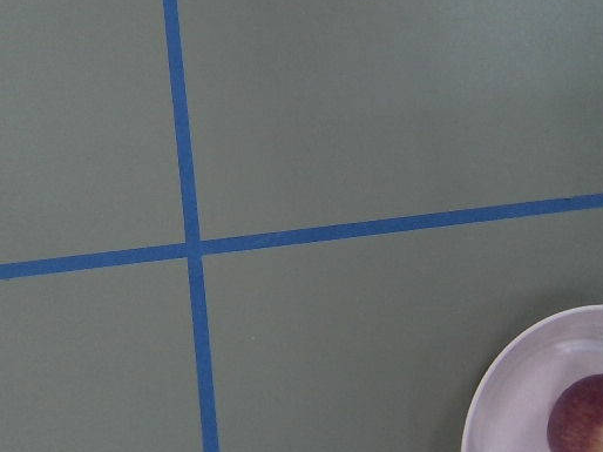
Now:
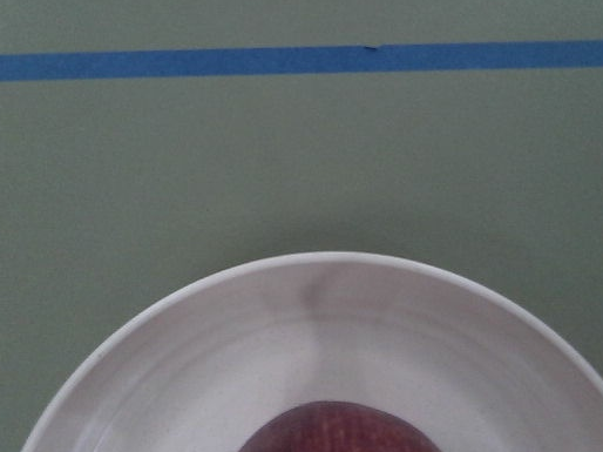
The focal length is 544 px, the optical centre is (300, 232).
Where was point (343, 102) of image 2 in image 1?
[561, 228]
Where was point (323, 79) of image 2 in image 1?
[550, 217]
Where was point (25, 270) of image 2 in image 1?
[421, 327]
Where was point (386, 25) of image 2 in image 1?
[576, 188]
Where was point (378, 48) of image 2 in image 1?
[573, 200]
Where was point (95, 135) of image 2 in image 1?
[444, 256]
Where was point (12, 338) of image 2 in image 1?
[420, 363]
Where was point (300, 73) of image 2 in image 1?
[539, 215]
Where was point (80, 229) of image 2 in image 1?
[444, 304]
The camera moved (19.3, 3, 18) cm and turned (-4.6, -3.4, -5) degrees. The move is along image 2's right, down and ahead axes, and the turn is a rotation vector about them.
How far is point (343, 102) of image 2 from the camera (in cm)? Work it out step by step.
Same point in image 1: (561, 228)
Lens distortion: small
With the camera's turn undone = (561, 228) rotated by (4.6, 3.4, 5) degrees = (604, 208)
Disparity in x = 604 − 343 = 261 px
Pixels from centre = 604 − 300 = 304 px
Depth = (focal length × move right − pixels from centre × move ahead) ÷ disparity = (544 × 19.3 − 304 × 18) ÷ 261 = (10499.2 − 5472) ÷ 261 = 5027.2 ÷ 261 = 19.3 cm
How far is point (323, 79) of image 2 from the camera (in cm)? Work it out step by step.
Same point in image 1: (550, 217)
Lens distortion: small
With the camera's turn undone = (550, 217) rotated by (4.6, 3.4, 5) degrees = (594, 196)
Disparity in x = 594 − 323 = 271 px
Pixels from centre = 594 − 300 = 294 px
Depth = (focal length × move right − pixels from centre × move ahead) ÷ disparity = (544 × 19.3 − 294 × 18) ÷ 271 = (10499.2 − 5292) ÷ 271 = 5207.2 ÷ 271 = 19.2 cm
